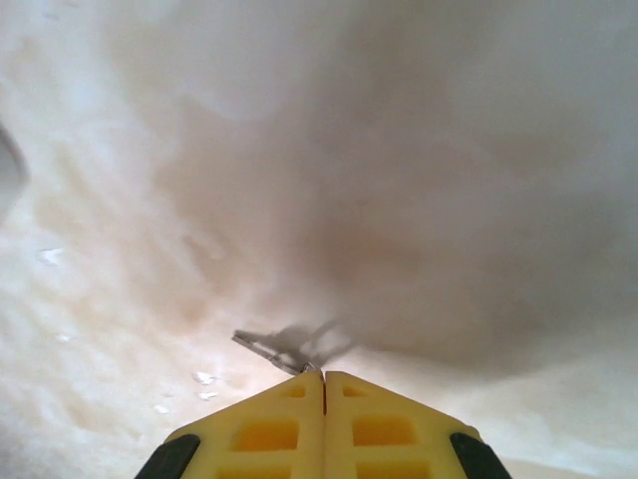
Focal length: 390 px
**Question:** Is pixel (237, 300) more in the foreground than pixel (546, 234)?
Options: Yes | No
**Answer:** No

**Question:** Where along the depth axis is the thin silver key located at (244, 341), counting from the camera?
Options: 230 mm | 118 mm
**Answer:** 118 mm

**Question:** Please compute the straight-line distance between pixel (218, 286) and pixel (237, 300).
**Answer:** 7 mm

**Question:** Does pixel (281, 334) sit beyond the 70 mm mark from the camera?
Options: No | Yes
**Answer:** Yes

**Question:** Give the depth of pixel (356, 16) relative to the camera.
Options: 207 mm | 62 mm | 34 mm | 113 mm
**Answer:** 62 mm

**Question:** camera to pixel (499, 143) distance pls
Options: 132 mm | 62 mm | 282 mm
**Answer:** 62 mm

